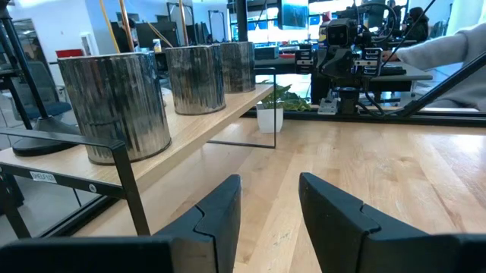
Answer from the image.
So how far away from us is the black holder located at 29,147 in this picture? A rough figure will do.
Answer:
approximately 24cm
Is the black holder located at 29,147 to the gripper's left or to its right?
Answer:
left
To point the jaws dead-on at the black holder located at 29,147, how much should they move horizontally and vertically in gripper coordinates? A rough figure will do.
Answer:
22cm left; 3cm down
